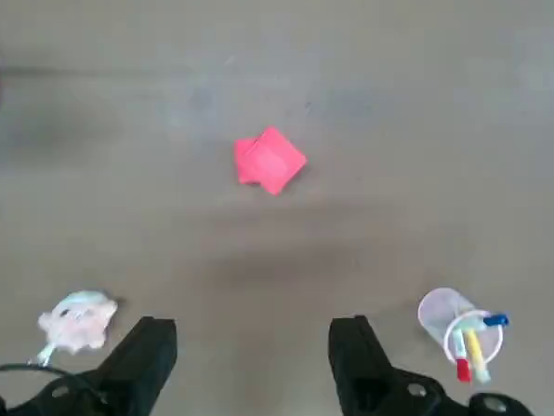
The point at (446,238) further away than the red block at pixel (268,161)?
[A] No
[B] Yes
B
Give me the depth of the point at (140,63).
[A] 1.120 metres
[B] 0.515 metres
B
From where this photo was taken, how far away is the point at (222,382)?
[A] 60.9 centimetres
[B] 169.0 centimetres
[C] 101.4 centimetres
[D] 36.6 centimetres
A
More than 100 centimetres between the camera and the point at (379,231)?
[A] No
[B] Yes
A
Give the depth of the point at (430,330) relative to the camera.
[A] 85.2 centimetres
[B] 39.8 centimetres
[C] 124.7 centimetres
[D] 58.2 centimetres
D
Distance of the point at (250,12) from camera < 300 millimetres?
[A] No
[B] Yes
A
